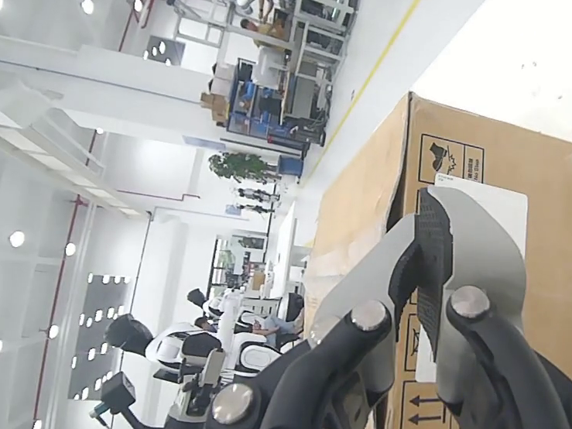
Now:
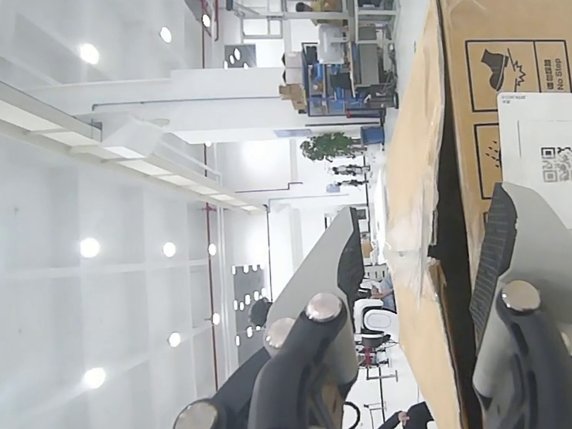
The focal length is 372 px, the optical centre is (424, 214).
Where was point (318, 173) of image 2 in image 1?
[221, 190]
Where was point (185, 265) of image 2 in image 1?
[31, 261]
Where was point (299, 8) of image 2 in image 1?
[243, 24]
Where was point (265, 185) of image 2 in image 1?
[155, 191]
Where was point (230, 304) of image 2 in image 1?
[75, 317]
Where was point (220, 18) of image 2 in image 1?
[155, 8]
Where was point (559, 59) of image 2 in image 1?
[478, 159]
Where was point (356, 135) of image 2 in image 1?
[273, 161]
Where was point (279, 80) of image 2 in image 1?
[204, 87]
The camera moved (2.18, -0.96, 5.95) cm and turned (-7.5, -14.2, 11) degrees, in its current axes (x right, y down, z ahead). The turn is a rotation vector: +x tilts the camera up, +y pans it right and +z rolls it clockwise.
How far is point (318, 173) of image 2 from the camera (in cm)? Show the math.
In image 1: (221, 190)
Lens distortion: small
Corrected for the turn = (221, 190) rotated by (7.5, 14.2, -11) degrees = (321, 173)
Shift in x = 321 - 318 = 3 px, too small to triangulate
Depth ≈ 752.7 cm
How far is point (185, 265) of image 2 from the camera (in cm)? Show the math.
In image 1: (31, 261)
Lens distortion: too large to triangulate
Depth ≈ 704.0 cm
